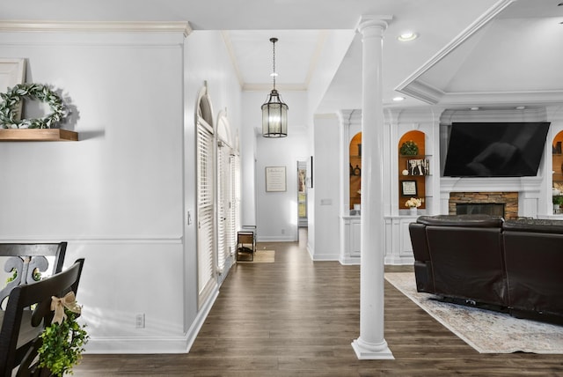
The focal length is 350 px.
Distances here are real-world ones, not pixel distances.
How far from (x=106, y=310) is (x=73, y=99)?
176 centimetres

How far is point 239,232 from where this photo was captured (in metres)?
6.66

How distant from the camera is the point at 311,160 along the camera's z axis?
675cm

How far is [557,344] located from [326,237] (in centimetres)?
394

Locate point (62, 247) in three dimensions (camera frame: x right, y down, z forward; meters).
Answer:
(-1.28, 0.34, 2.03)

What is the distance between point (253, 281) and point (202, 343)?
2079 millimetres

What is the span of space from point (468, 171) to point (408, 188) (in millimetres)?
1059

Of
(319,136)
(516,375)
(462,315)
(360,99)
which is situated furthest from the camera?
(319,136)

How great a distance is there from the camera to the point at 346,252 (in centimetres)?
624

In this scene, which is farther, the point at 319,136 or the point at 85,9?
the point at 319,136

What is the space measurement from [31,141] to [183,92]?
1.30m

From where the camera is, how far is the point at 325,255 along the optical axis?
6.56m

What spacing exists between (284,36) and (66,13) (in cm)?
319

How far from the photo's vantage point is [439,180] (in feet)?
20.4

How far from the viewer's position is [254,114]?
317 inches

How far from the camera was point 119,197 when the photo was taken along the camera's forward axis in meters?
2.91

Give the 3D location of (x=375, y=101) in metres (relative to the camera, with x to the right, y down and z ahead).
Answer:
(0.75, -0.69, 2.80)

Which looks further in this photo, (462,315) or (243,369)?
(462,315)

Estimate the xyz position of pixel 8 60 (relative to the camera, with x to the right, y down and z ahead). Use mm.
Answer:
(-2223, -1042, 2848)

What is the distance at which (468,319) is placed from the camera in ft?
11.7

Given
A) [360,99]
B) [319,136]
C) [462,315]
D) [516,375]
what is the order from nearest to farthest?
[516,375], [462,315], [360,99], [319,136]

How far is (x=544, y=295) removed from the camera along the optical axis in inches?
130

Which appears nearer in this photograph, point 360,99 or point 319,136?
point 360,99
